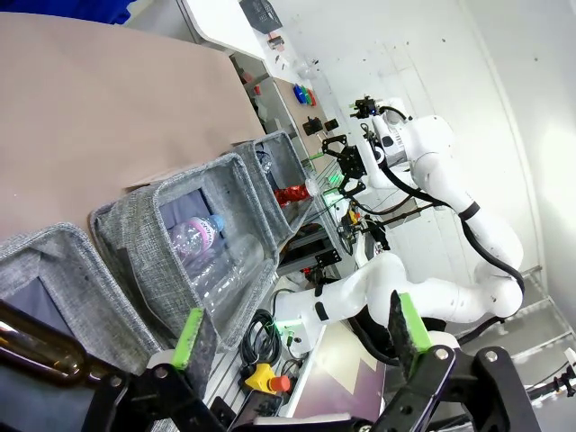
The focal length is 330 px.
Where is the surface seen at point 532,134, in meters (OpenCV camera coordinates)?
(2.296, -0.810, 2.391)

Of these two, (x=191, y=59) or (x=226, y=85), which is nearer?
(x=191, y=59)

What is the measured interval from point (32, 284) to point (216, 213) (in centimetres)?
36.4

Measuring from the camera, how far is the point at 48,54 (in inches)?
13.08

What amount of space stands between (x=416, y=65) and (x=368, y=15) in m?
0.714

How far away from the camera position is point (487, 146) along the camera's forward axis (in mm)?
2894

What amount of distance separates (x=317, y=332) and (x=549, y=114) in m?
2.557

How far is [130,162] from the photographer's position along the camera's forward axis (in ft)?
1.475

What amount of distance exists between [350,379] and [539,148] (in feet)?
9.134

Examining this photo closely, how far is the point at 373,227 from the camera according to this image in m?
2.608

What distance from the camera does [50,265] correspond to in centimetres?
26.7

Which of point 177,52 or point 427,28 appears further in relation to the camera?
point 427,28

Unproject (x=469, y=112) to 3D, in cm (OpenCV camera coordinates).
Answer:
(184.2, -110.5, 284.6)

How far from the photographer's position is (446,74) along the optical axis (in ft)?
9.195

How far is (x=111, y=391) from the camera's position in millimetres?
85

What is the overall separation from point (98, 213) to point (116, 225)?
53 mm

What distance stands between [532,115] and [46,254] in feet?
10.786

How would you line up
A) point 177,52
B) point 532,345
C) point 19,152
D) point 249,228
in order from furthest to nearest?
point 532,345, point 177,52, point 249,228, point 19,152

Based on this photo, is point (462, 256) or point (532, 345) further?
point (462, 256)

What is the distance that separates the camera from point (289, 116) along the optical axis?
5.819 ft

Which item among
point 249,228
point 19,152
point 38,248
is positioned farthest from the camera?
point 249,228

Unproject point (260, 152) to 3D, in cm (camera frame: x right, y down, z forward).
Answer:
(-7.5, -18.5, 87.4)

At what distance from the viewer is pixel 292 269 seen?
2.226 meters
